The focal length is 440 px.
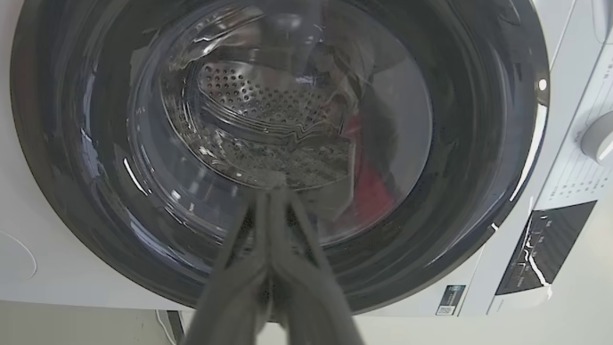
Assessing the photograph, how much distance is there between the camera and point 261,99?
451mm

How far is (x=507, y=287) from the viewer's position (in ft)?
2.055

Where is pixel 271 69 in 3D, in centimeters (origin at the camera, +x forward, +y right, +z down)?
(42.9, -3.6, -10.3)

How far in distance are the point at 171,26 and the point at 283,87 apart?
5.07 inches

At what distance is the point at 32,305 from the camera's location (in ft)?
2.588

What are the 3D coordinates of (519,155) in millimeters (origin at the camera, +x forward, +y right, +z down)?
(413, 195, -16)

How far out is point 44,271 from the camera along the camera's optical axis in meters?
0.593

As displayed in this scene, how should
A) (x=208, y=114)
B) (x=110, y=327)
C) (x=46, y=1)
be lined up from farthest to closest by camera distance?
(x=110, y=327), (x=208, y=114), (x=46, y=1)

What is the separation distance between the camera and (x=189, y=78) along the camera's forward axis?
16.49 inches

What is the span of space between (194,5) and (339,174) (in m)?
0.244

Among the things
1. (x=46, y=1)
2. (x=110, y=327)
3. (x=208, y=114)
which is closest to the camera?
(x=46, y=1)

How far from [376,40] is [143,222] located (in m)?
0.313

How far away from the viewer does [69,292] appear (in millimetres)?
623

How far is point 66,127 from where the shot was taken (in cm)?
39.8

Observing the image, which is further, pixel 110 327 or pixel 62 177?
pixel 110 327

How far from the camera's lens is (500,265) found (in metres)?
0.593

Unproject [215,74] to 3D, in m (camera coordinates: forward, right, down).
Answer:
(0.424, -0.092, -0.098)

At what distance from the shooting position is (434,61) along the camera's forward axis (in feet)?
1.228

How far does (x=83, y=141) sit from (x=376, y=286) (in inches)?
14.03

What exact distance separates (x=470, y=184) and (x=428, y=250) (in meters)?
0.095

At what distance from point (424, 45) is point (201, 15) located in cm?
19.3

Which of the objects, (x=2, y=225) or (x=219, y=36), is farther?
(x=2, y=225)

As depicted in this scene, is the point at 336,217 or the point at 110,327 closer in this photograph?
the point at 336,217
